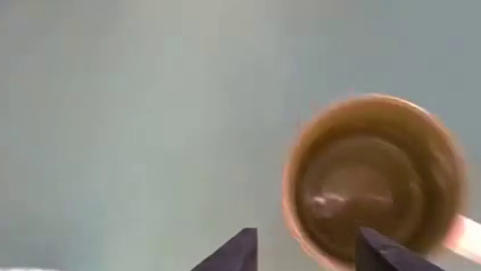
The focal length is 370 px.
> Along the gripper's forward direction, how far do the fingertips have left to the olive-inside mug?
Around 0.112 m to go.
> Which direction and how far sideways to align the fingertips with the olive-inside mug?
Just about 0.044 m to the right.
